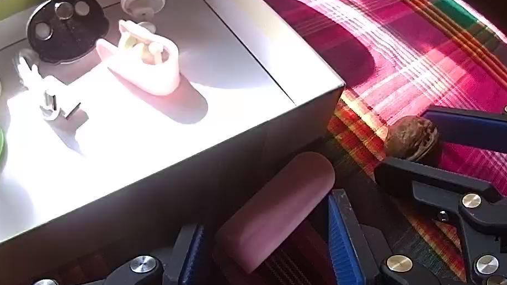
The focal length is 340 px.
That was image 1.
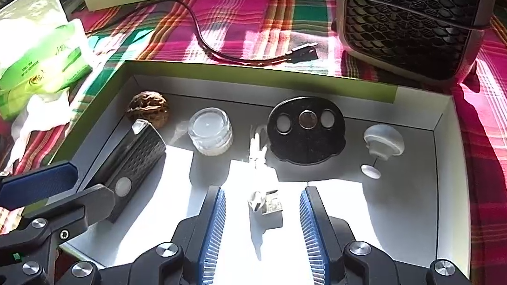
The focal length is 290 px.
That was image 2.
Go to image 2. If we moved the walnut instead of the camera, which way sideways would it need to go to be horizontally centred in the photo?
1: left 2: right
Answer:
2: right
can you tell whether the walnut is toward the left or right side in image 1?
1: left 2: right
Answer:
2: right
